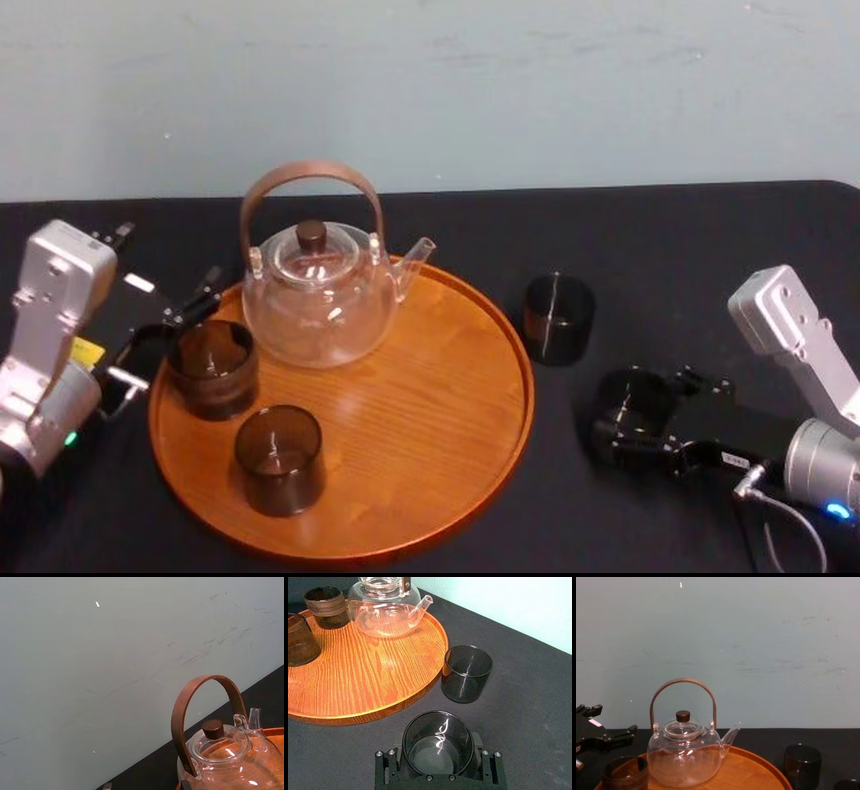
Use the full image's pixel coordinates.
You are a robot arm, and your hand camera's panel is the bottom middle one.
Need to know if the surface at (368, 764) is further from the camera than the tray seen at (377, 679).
No

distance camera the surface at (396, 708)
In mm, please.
236 millimetres

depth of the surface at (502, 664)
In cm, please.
31.5 centimetres

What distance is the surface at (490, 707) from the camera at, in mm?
254 millimetres

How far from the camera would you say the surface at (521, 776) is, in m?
0.195 metres

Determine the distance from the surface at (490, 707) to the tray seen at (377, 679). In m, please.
0.178 metres

